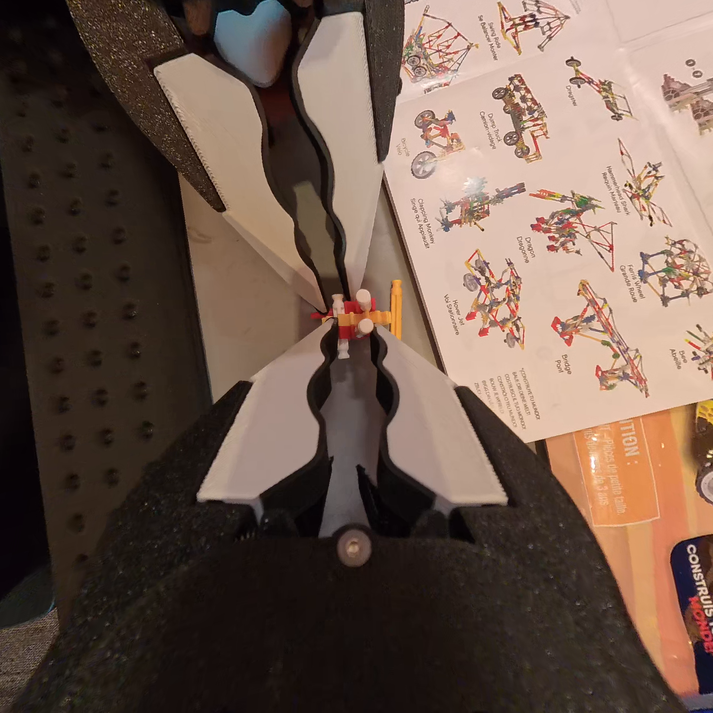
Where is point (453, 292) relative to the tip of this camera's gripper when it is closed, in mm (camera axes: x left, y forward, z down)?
(-50, 3, -18)

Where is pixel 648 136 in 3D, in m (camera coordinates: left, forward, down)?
(-0.151, 0.154, -0.114)

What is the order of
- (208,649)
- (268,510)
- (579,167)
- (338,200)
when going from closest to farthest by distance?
1. (208,649)
2. (268,510)
3. (338,200)
4. (579,167)

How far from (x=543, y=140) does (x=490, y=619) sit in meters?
0.201

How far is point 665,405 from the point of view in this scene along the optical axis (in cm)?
13.9

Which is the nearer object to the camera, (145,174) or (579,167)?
(579,167)

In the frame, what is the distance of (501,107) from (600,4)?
88 mm

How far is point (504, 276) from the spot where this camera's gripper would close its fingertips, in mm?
79

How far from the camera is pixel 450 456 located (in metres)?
0.072

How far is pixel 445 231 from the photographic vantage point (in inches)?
6.19

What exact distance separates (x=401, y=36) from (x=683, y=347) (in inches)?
6.92

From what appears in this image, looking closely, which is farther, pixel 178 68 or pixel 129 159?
pixel 129 159

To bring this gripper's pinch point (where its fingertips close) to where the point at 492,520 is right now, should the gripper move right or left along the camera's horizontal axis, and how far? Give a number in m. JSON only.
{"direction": "right", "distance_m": 0.026}

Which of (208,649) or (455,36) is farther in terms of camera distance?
(455,36)

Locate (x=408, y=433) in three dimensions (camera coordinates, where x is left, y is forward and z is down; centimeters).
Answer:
(-1.3, 7.7, 2.0)

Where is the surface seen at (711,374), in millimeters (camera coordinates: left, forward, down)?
(-164, 138, 8)

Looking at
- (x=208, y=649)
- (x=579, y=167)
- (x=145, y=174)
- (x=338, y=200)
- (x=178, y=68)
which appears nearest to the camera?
(x=208, y=649)

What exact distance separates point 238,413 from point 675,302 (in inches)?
7.82

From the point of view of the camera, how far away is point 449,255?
15.6 centimetres

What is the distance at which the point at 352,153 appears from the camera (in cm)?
11.3

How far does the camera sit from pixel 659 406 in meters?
0.140

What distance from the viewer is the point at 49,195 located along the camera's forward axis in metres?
0.171

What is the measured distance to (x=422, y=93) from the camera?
0.534 ft

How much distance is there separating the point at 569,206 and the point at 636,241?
0.036 m

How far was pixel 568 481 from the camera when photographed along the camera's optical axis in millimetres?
148

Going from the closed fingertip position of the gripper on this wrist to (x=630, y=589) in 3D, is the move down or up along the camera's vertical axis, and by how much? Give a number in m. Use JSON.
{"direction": "down", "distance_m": 0.124}

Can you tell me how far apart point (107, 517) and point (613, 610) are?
0.214 meters
